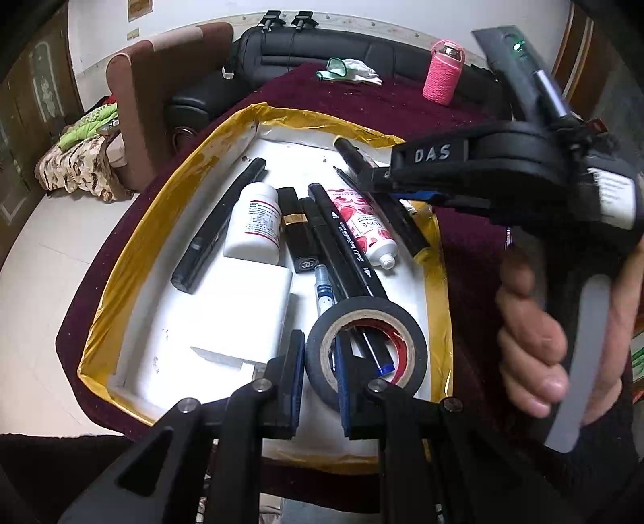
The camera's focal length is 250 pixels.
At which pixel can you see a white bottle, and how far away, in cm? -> (254, 226), 14.3 cm
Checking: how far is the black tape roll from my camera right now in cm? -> 13.1
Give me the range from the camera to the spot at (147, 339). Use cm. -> 12.3
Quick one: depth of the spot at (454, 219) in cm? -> 23.0
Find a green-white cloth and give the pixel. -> (350, 71)
